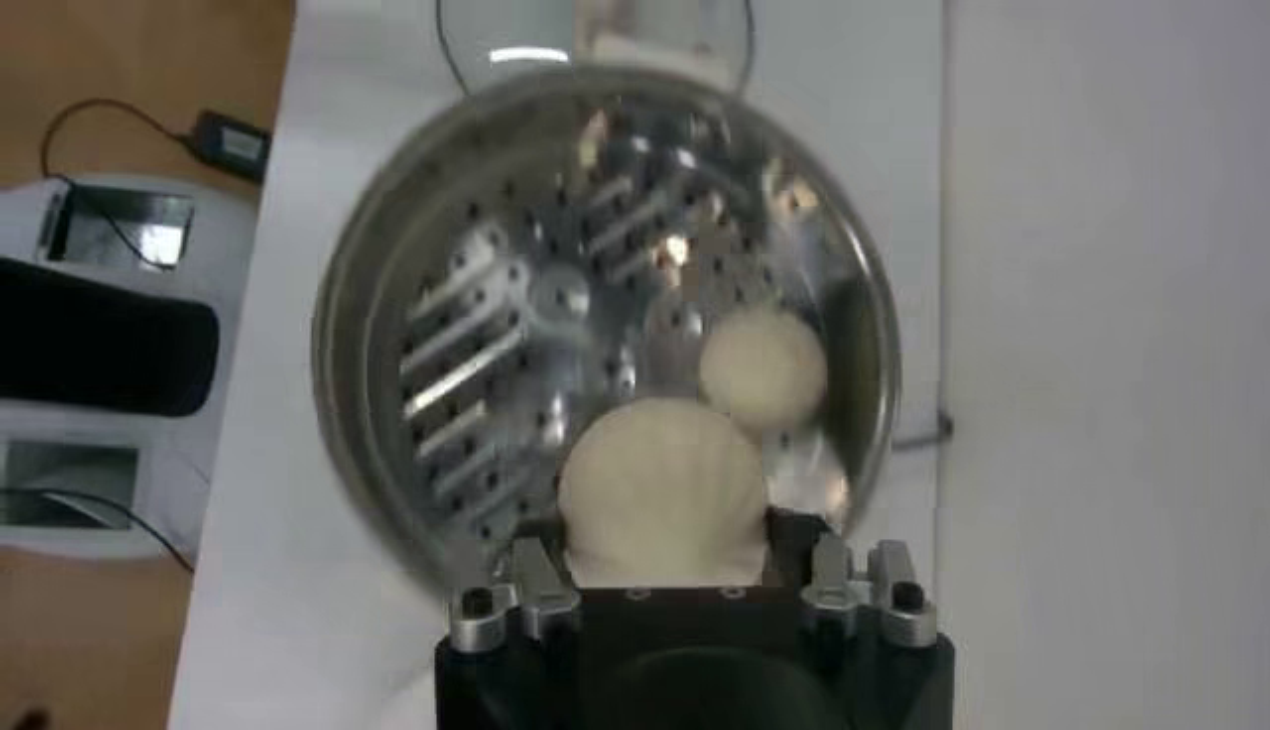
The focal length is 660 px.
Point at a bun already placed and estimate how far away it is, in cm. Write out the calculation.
Location: (762, 365)
Opposite edges: (714, 330), (816, 409)
Span in pixels = sqrt((816 - 714)^2 + (409 - 330)^2) = 129 px
True span: about 7.4 cm
Distance = focal length * true span / span in pixels = 660 * 7.4 / 129 = 37.9 cm
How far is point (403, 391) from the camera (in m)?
0.374
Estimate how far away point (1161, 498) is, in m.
0.596
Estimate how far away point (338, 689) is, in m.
0.480
